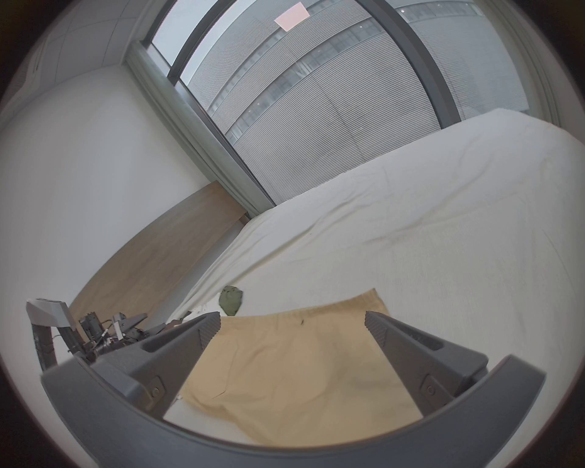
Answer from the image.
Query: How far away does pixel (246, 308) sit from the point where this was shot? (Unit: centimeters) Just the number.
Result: 38.8
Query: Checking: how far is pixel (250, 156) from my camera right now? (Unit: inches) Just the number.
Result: 45.4
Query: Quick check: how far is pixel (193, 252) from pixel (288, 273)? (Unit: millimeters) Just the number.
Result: 839
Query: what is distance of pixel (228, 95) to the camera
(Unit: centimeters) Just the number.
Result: 89.8
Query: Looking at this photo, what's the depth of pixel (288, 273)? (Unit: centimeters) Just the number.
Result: 40.2
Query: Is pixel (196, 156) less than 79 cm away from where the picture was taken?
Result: No
